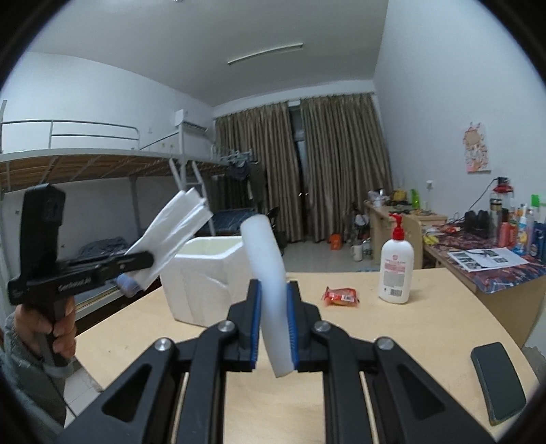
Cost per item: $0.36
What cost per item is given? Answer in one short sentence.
The cost per item is $0.36.
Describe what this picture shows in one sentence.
A black gripper holds a thin white item over a table in a room with bunk beds, while a hand at the left holds another gripper with a white item in it.
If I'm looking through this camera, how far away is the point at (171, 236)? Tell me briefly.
Depth: 20.4 cm.
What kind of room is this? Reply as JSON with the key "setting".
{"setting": "dormitory-style room"}
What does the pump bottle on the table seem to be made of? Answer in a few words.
White plastic
